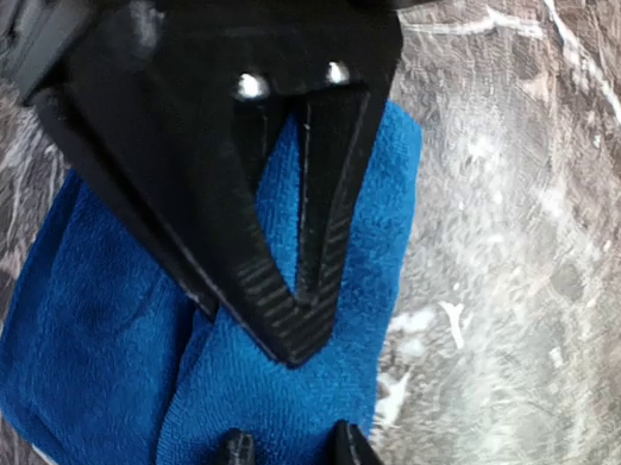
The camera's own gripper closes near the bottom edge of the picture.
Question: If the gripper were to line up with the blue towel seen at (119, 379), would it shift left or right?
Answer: left

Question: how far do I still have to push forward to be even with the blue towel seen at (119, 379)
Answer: about 27 millimeters

